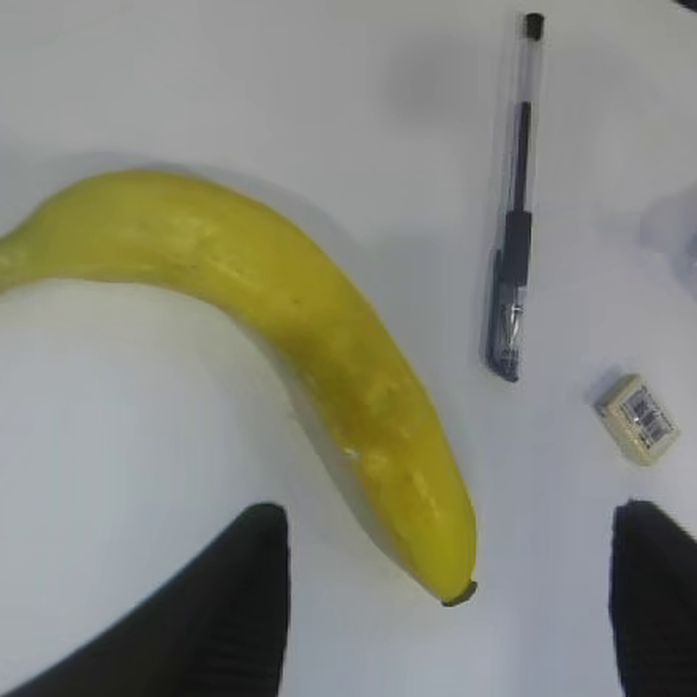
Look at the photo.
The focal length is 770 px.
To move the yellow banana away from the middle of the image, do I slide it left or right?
Left
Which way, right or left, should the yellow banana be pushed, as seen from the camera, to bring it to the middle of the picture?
Right
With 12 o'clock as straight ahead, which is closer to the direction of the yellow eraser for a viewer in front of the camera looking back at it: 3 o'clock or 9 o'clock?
9 o'clock
